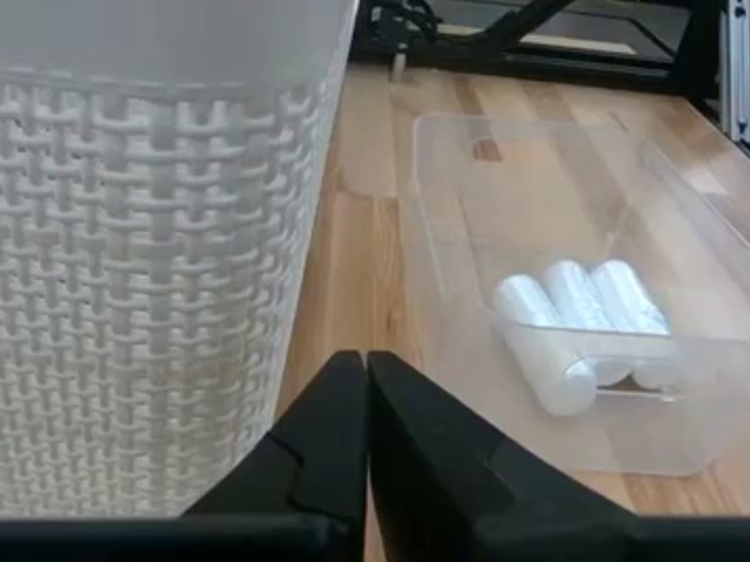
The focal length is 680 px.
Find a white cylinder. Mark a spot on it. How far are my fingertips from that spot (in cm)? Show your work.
Where the fingertips would meet: pixel (373, 381), depth ≈ 11.0 cm
White cylinder: pixel (558, 372), depth ≈ 30.2 cm
Ahead = object depth − fingertip depth = 30.2 − 11.0 = 19.2 cm
Right of the fingertips ≈ 10.1 cm
Down from the fingertips ≈ 3.0 cm
Total distance = √(ahead² + right² + down²) = √(19.2² + 10.1² + 3.0²) = 21.9 cm
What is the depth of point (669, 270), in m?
0.426
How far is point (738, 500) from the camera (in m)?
0.285
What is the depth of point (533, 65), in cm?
74.2
